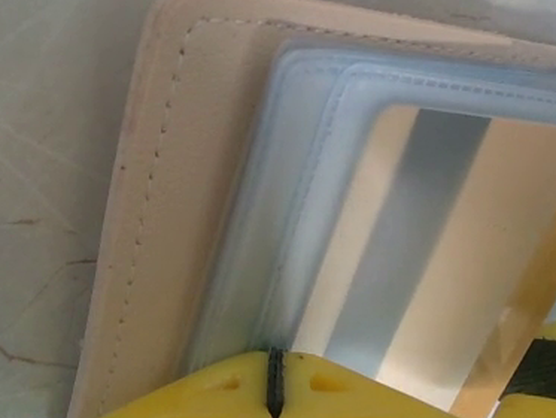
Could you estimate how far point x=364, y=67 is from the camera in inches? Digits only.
3.1
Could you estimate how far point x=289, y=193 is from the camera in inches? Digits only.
3.2
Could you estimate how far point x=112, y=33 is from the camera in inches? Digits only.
2.5
